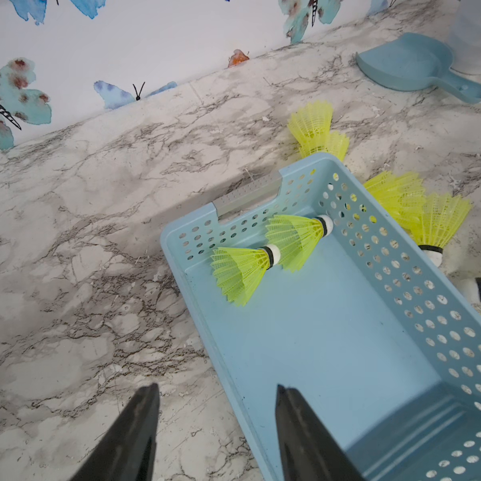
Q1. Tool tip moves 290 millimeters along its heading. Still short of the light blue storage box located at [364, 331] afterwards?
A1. Nope

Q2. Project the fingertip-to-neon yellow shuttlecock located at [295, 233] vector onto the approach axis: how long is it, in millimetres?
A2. Along the gripper's pointing direction, the neon yellow shuttlecock located at [295, 233] lies ahead of the fingertips by 209 millimeters.

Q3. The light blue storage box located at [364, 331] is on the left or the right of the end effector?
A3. To bring the tool in line with the light blue storage box located at [364, 331], nudge it right.

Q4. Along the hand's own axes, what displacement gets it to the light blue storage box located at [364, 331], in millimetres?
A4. In the end effector's frame, the offset from the fingertips to the light blue storage box located at [364, 331] is 165 millimeters to the right, 125 millimeters down and 162 millimeters forward.

